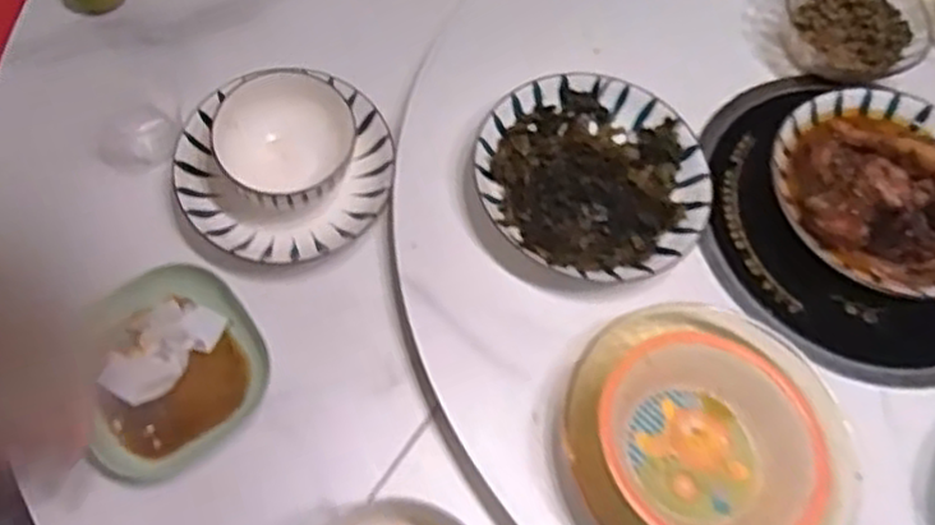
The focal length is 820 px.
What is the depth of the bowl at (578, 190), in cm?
65.0
